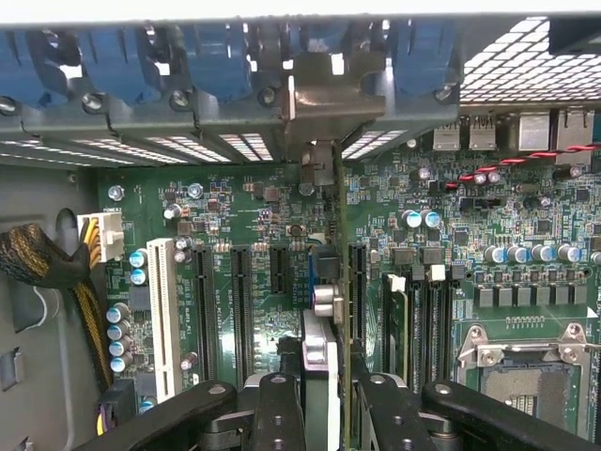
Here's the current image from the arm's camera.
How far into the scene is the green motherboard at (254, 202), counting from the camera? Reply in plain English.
The depth of the green motherboard at (254, 202) is 0.197 m.
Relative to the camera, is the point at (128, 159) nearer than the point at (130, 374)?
Yes.
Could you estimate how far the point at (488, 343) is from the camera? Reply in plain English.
The distance from the camera to the point at (488, 343) is 0.204 m.
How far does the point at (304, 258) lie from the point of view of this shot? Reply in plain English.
The range from the camera to the point at (304, 258) is 0.200 m.
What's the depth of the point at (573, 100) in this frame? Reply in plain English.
The scene depth at the point at (573, 100) is 0.155 m.
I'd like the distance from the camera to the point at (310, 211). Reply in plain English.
Along the camera's viewing axis, the point at (310, 211) is 0.198 m out.
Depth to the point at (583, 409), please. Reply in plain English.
Seen from the camera, the point at (583, 409) lies at a depth of 0.210 m.
